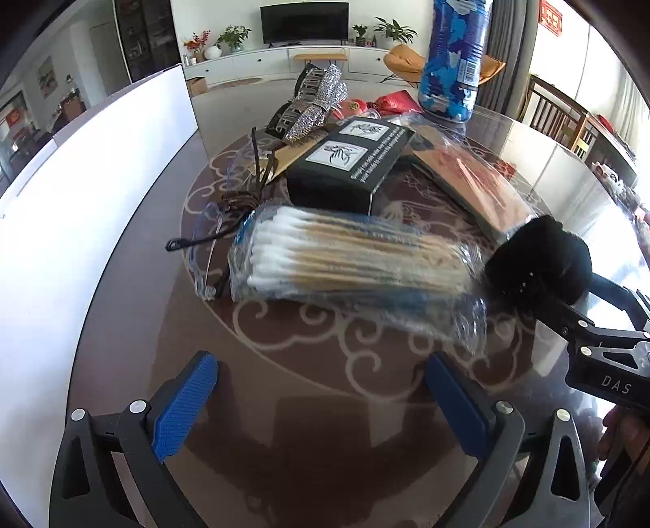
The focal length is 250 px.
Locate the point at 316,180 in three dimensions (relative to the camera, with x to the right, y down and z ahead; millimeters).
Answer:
(-1, -60, 141)

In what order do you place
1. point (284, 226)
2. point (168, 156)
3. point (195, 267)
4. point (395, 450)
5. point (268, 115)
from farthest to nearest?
point (268, 115)
point (168, 156)
point (195, 267)
point (284, 226)
point (395, 450)

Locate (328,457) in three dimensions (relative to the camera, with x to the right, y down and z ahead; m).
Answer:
(0.005, 0.081, 0.094)

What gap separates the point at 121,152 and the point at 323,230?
0.639 ft

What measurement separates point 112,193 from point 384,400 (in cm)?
24.4

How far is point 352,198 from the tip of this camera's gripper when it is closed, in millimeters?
85

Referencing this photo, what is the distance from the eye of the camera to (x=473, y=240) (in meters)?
0.158

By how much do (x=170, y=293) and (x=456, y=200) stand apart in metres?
0.222

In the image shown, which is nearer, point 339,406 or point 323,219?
point 339,406

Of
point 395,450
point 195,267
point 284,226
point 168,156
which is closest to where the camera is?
point 395,450

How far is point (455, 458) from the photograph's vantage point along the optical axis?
0.088 metres

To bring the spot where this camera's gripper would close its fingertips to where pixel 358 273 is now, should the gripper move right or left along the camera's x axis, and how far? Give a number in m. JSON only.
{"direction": "right", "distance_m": 0.019}

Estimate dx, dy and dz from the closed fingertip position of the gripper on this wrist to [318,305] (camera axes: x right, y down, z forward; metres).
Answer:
(0.000, -0.022, 0.002)

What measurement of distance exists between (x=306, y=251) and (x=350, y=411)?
0.079 m

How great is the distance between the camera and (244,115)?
278 mm

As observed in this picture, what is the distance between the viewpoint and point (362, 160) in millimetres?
144

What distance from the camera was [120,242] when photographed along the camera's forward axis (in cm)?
16.4

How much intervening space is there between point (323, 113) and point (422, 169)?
0.102 meters

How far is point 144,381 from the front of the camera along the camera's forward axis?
0.362 ft

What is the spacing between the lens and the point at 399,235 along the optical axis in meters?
0.132

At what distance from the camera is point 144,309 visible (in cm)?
13.3

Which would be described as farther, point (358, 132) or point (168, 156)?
point (168, 156)

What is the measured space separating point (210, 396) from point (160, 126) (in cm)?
26.3

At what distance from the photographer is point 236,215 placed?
167mm

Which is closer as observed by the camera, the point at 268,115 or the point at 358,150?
the point at 358,150

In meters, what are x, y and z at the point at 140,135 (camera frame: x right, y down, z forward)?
(-0.169, -0.139, 0.163)

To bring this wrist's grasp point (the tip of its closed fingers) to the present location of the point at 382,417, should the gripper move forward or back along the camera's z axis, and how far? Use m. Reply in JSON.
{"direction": "back", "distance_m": 0.027}
